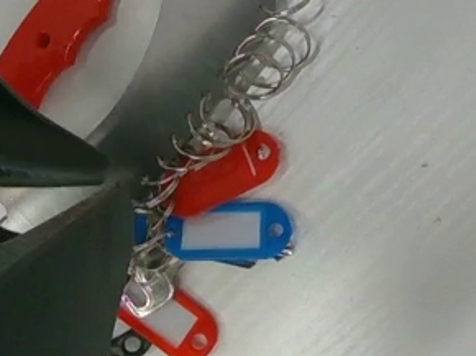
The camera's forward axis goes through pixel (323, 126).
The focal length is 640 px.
**Question:** Could you estimate the x, y, z coordinates of the red-tagged key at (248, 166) relative to the camera? I'd like them in metres, and the axes are x forward, y left, z up.
**Answer:** (0.245, 0.028, -0.015)

**Question:** Assuming the axes x forward, y left, z up, what is the location of the red handle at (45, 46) in metres relative to the camera?
**Answer:** (0.259, 0.113, 0.032)

